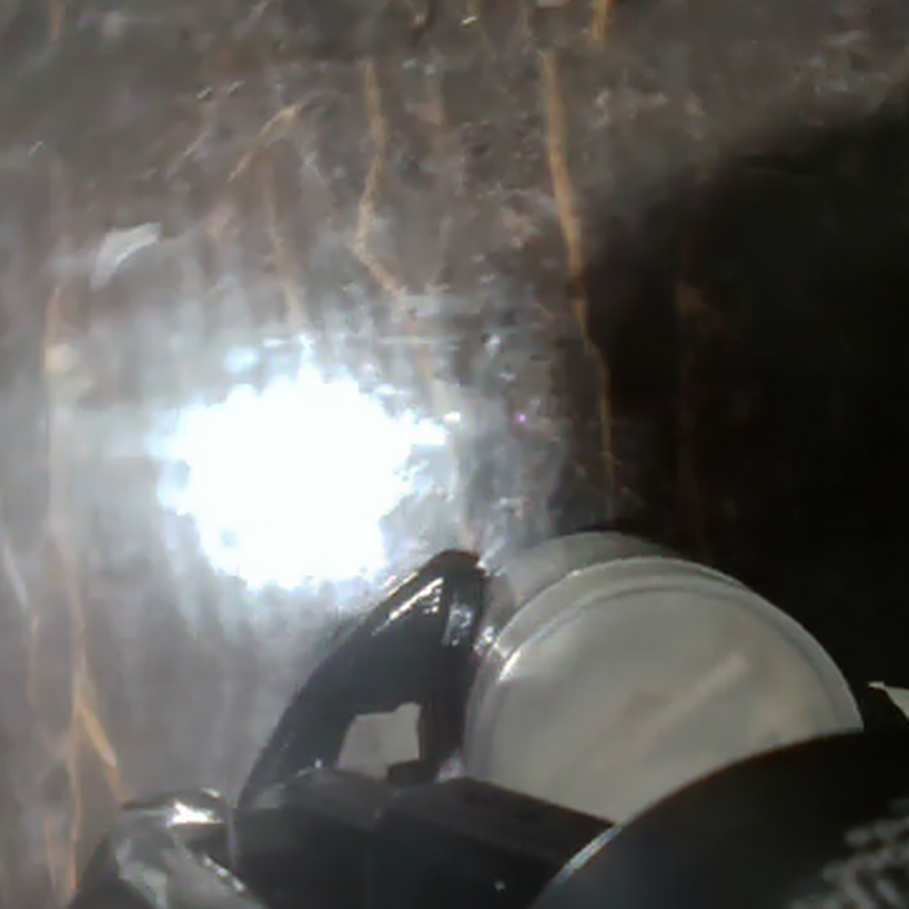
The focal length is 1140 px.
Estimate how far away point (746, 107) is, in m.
0.26
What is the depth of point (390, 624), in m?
0.25
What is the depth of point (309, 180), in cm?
26.4
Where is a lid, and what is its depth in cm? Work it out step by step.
Position in the image: (652, 677)
Edge pixels: (466, 746), (791, 620)
Span in the image = sqrt((791 - 466)**2 + (746 - 620)**2) = 349 px
True span ~ 6.0 cm
Distance from the camera = focal length * true span / span in the image = 1140 * 6.0 / 349 = 19.6 cm
